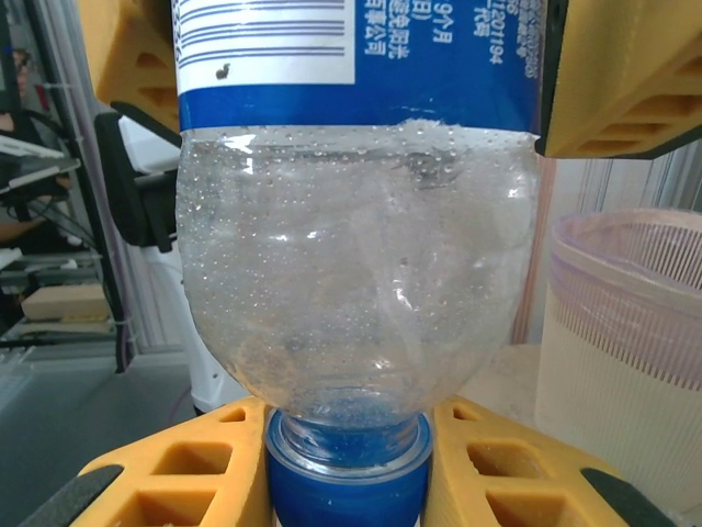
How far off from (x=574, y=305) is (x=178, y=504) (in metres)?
0.51

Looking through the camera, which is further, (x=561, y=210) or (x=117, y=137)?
(x=561, y=210)

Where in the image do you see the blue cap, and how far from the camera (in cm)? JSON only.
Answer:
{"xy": [349, 483], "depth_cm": 6.1}

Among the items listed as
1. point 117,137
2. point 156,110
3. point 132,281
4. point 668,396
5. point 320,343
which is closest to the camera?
point 320,343

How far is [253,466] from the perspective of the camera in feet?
0.21

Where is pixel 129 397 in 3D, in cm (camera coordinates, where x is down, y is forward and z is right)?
(23.0, 72.0, -36.7)

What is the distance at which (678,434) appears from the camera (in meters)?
0.43

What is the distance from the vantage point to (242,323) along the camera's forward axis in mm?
59

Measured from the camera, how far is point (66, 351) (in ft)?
2.75

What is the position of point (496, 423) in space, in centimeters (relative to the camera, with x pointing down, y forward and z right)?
(2.7, 7.2, 2.5)

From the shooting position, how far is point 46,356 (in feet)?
2.73

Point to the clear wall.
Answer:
(357,296)

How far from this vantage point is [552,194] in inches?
30.72

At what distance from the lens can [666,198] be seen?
0.78m

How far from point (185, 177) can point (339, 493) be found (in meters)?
0.05

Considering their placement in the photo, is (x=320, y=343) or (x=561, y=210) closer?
(x=320, y=343)

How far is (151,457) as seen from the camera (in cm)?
6.1

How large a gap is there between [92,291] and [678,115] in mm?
1106

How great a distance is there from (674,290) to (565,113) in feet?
1.29
